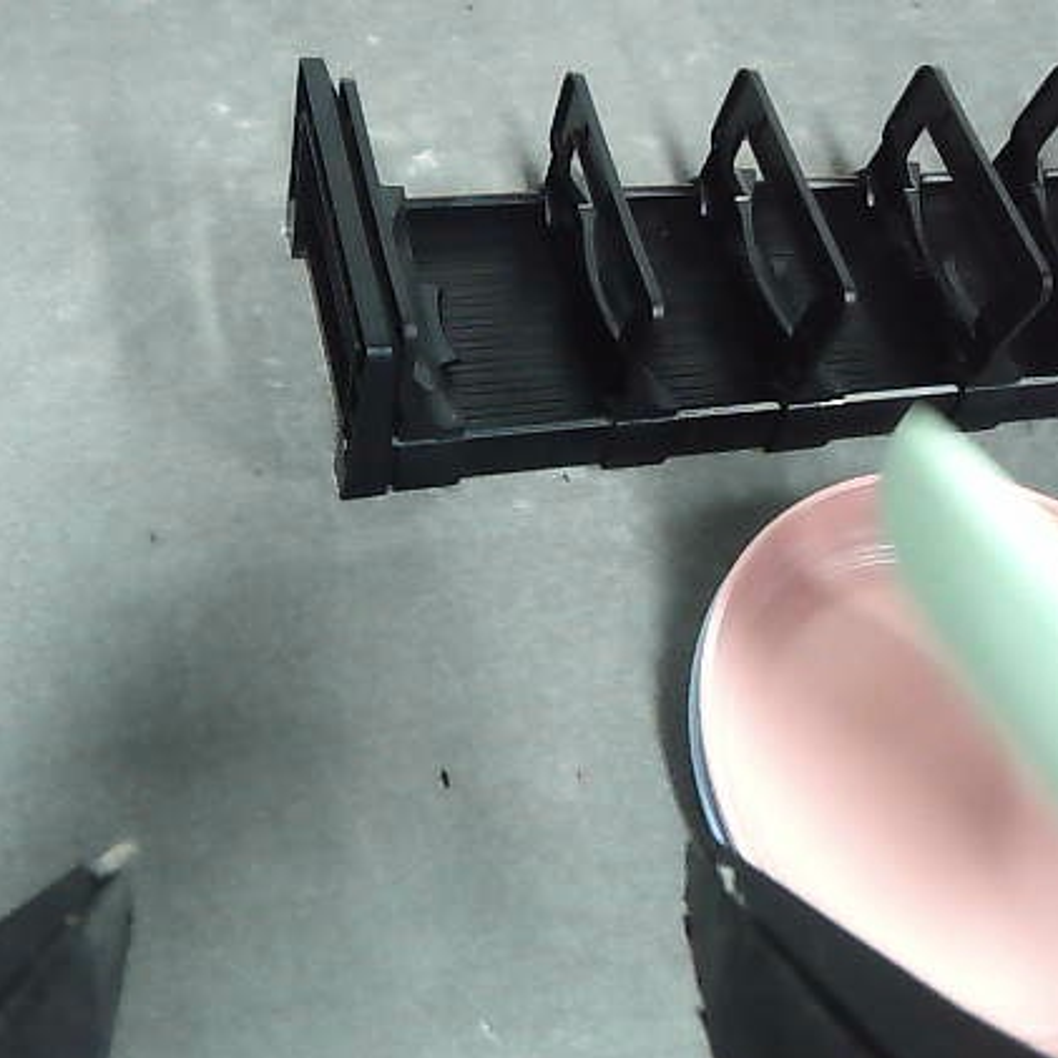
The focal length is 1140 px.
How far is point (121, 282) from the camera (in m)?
0.412
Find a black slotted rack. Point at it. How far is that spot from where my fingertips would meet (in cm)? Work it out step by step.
Where the fingertips would meet: pixel (419, 878), depth: about 12.3 cm
Black slotted rack: pixel (719, 302), depth: about 42.1 cm
Forward = object depth - fingertip depth = 42.1 - 12.3 = 29.8 cm
Right of the fingertips: about 11.3 cm
Down from the fingertips: about -14.1 cm
Straight-line distance = sqrt(forward^2 + right^2 + down^2) = sqrt(29.8^2 + 11.3^2 + (-14.1)^2) = 34.9 cm
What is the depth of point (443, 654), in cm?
36.7
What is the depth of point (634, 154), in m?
0.476
